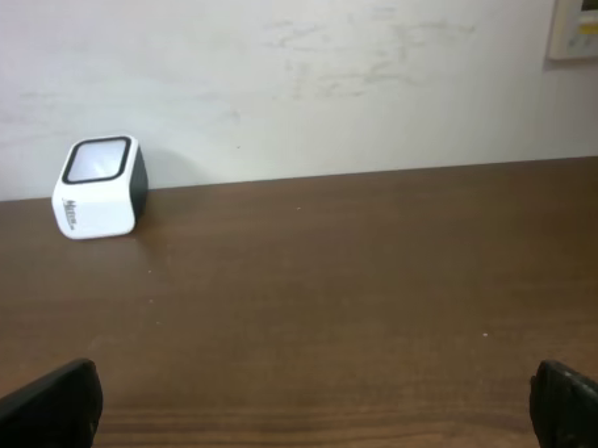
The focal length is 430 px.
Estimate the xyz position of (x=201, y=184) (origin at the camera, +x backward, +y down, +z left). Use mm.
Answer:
(-642, -59, 144)

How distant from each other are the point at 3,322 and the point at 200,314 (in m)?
0.184

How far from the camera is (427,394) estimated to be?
0.286m

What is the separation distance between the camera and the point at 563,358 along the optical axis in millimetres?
302

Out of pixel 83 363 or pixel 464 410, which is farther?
pixel 464 410

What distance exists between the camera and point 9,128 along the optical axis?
0.601 metres

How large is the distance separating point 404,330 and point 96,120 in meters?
0.500

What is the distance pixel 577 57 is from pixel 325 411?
562 mm

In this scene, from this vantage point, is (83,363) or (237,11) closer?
(83,363)

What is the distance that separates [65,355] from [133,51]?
0.385 meters

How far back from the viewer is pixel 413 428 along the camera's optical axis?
265 mm

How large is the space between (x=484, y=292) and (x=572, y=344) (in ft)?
0.262

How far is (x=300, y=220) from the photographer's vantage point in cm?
52.0

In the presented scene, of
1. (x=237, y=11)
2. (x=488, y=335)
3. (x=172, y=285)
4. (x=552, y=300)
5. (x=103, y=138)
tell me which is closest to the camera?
(x=488, y=335)

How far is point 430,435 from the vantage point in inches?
10.26

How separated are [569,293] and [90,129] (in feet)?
2.002

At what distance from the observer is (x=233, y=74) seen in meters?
0.565

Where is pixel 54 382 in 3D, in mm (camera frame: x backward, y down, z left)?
(-81, 30, 46)

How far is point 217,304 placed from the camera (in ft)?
1.287

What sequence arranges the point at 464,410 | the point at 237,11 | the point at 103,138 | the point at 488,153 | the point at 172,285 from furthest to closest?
the point at 488,153, the point at 103,138, the point at 237,11, the point at 172,285, the point at 464,410

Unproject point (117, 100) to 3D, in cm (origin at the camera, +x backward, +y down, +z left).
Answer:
(-58.2, -16.7, 24.5)

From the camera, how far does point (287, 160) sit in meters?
0.626

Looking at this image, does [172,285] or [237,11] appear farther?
[237,11]
